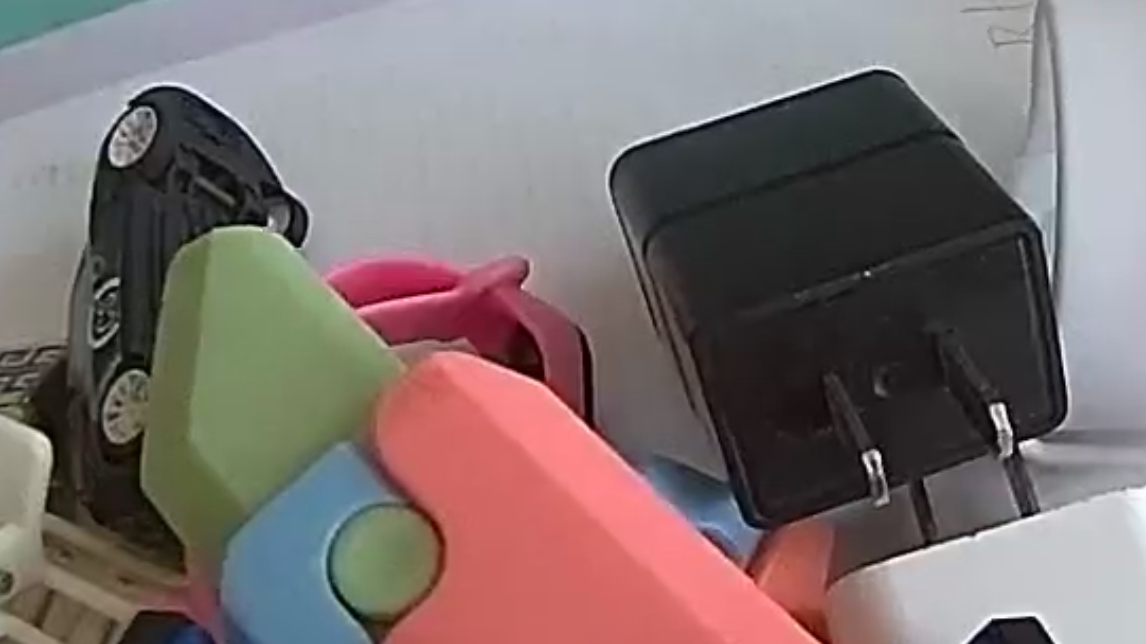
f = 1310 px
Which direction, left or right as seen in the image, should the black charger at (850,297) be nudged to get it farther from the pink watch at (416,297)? right
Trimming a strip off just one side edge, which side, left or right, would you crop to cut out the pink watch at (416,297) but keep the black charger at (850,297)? left
